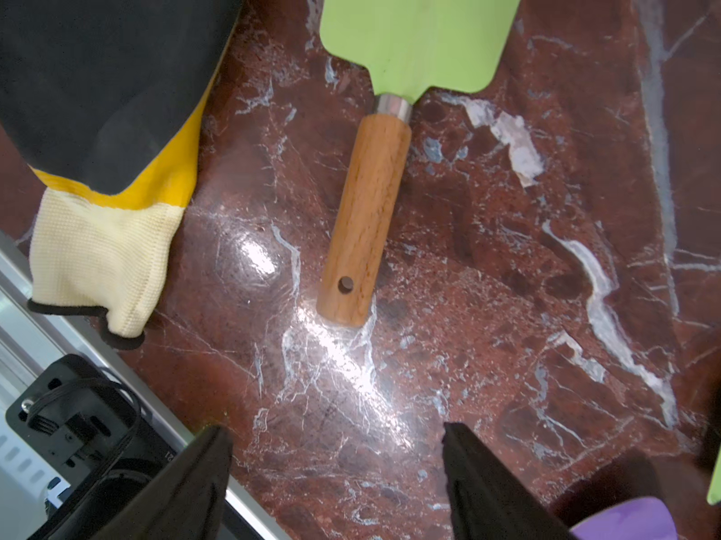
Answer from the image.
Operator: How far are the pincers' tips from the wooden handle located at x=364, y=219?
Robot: ~0.073 m
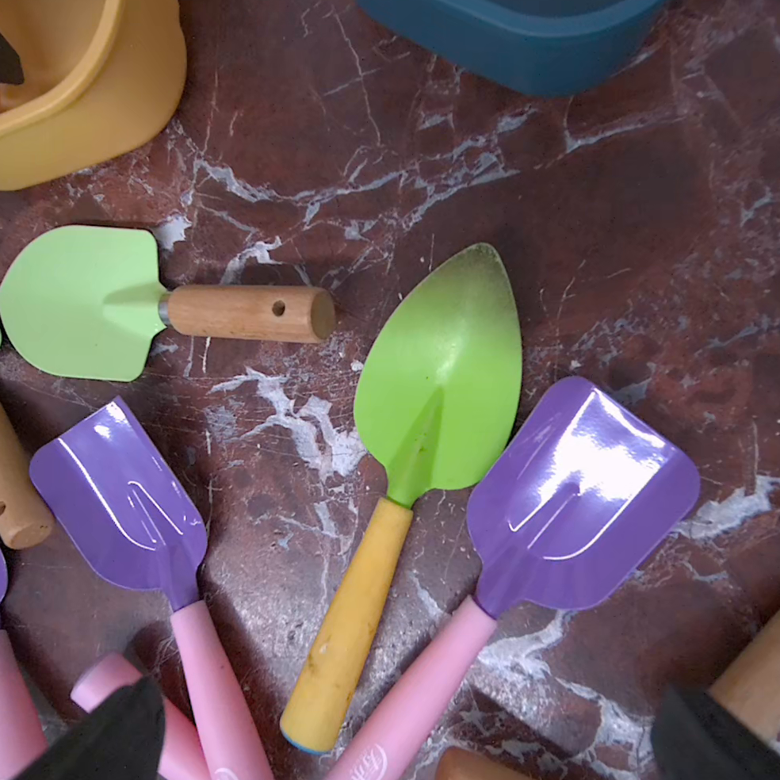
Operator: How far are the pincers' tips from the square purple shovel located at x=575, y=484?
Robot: ~0.146 m
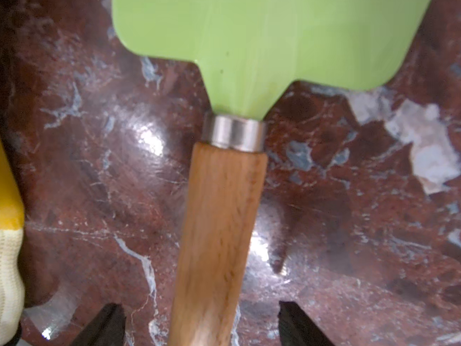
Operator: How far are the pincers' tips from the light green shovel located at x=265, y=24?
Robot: ~0.096 m
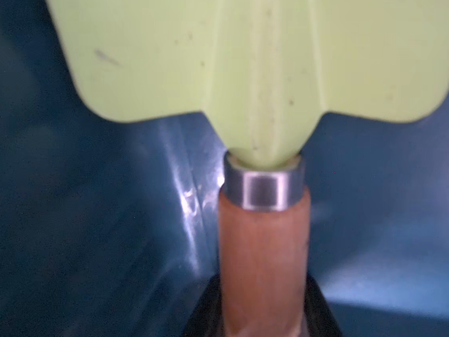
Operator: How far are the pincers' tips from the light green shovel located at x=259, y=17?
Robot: ~0.084 m
